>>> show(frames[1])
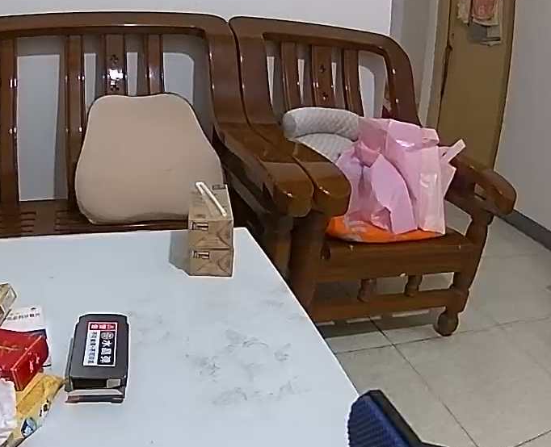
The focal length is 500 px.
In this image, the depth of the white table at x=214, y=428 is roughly 0.371 meters.
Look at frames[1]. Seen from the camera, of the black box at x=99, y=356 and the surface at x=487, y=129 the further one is the surface at x=487, y=129.
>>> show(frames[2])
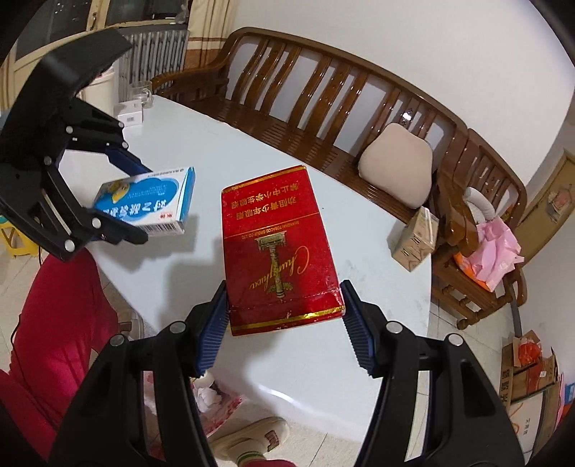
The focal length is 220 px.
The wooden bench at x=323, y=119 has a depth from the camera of 1.158 meters.
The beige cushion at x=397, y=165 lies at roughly 0.967 meters from the camera.
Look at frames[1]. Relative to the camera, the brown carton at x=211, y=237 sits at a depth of 0.581 meters.
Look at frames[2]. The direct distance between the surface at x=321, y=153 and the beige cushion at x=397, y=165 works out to 0.404 meters.
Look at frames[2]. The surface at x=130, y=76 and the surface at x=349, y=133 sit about 1.366 meters from each other.
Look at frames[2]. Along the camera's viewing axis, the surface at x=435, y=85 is 0.849 meters out.
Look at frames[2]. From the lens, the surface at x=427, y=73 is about 0.825 meters away.
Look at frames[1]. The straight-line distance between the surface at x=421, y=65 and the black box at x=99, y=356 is 3.553 meters.
